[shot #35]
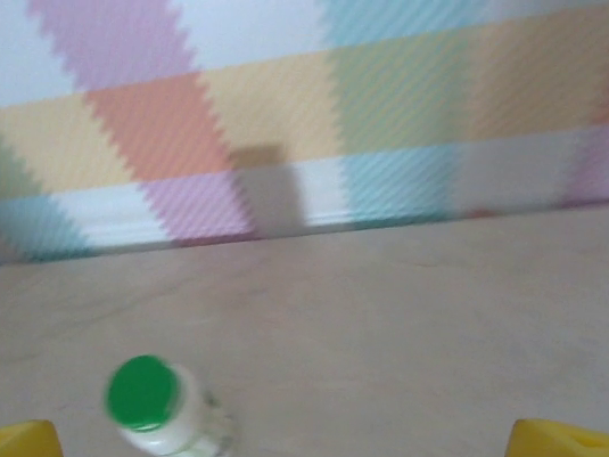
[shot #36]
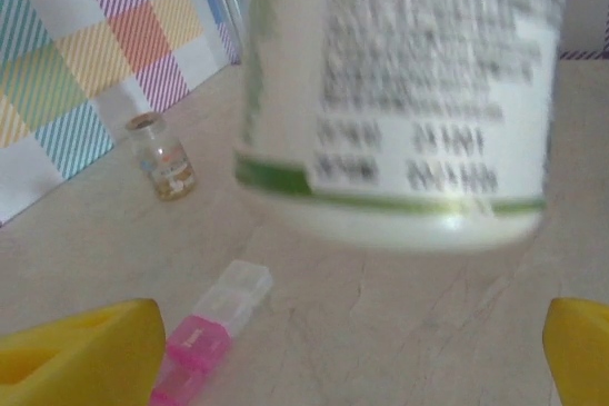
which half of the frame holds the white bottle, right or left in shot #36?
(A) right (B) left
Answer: A
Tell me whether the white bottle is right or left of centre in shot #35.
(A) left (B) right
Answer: A
